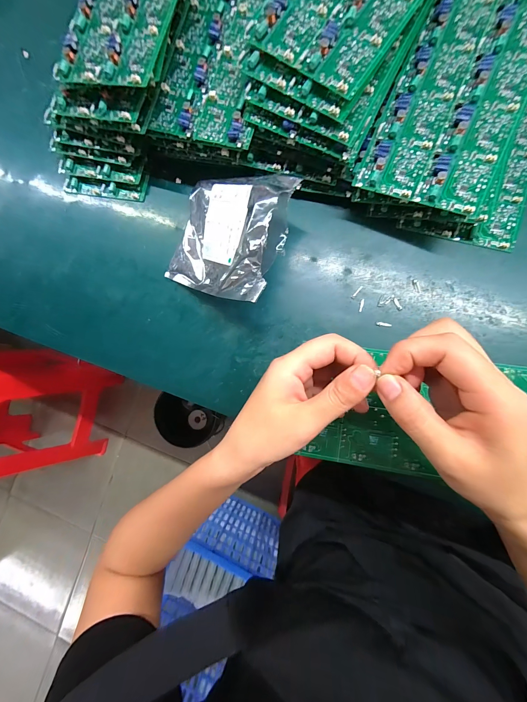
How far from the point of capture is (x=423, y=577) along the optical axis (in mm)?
343

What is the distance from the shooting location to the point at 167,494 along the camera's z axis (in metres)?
0.240

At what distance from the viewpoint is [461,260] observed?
26.2 cm

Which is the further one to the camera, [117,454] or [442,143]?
[117,454]

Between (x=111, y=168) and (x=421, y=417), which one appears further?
(x=111, y=168)

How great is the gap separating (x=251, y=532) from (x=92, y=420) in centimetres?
66.7

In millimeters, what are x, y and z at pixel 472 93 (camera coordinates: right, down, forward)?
(177, -219, 231)

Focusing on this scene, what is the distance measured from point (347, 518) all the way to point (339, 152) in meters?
0.455

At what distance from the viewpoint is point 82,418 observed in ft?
3.100

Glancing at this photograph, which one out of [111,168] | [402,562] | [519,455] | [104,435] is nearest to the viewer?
[519,455]

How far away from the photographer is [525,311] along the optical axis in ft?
0.818

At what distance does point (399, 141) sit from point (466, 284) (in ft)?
0.472

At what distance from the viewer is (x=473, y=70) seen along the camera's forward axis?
234 millimetres

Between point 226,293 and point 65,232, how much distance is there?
0.771 feet

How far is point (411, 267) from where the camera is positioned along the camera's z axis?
0.873ft

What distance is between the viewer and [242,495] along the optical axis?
1007mm

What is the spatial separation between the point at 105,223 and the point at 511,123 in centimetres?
40.6

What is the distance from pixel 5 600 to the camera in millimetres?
1189

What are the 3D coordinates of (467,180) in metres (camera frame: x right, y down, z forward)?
(0.170, -0.142, 0.227)

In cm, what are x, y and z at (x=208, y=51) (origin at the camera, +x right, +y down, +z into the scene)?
(-5.3, -28.6, 25.9)

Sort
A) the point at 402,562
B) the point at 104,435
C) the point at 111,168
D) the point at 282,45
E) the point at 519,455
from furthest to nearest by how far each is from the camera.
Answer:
1. the point at 104,435
2. the point at 402,562
3. the point at 111,168
4. the point at 282,45
5. the point at 519,455

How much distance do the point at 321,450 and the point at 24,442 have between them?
4.430 ft

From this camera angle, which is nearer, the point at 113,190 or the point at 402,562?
the point at 113,190
